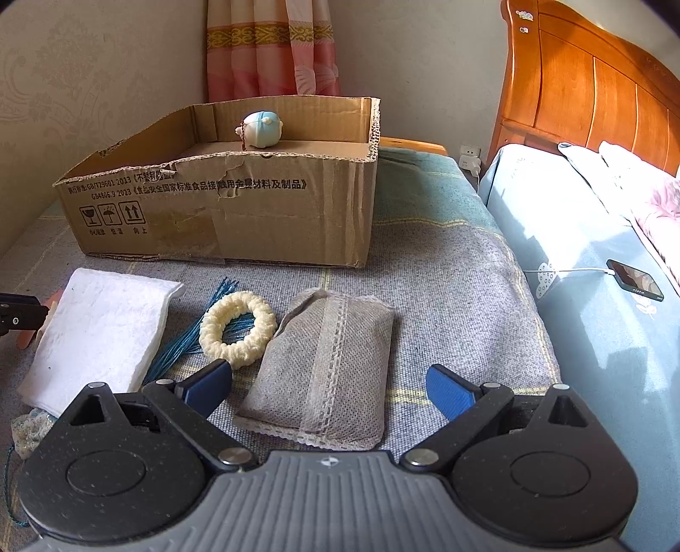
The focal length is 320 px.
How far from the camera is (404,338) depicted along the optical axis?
171 millimetres

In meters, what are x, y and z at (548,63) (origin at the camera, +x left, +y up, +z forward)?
(-0.727, 0.763, 0.653)

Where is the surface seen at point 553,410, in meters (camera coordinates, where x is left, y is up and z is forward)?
(-0.066, -0.036, 0.072)

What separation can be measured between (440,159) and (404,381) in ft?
1.079

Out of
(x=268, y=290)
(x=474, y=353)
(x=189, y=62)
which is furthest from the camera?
(x=189, y=62)

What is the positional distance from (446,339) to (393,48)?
113.9 centimetres

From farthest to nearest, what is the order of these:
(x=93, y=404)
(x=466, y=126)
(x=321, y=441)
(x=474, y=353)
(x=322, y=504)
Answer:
(x=466, y=126), (x=474, y=353), (x=321, y=441), (x=93, y=404), (x=322, y=504)

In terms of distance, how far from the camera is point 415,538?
0.128 ft

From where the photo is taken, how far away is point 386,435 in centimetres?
13.1

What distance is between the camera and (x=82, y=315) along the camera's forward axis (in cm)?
15.4

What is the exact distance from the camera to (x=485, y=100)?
3.050 feet

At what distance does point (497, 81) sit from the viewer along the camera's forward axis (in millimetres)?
863

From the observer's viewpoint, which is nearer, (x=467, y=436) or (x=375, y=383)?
(x=467, y=436)

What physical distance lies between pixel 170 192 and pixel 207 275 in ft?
0.206

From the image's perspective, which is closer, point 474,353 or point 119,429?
point 119,429

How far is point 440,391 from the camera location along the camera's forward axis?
0.126m

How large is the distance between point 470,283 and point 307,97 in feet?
0.962

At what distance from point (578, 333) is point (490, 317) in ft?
1.503

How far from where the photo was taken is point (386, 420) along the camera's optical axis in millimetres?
137

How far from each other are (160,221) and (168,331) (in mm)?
76

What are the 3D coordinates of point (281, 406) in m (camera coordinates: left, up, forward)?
(0.021, -0.049, 0.128)

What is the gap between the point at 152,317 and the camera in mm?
150

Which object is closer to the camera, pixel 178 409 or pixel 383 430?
pixel 178 409
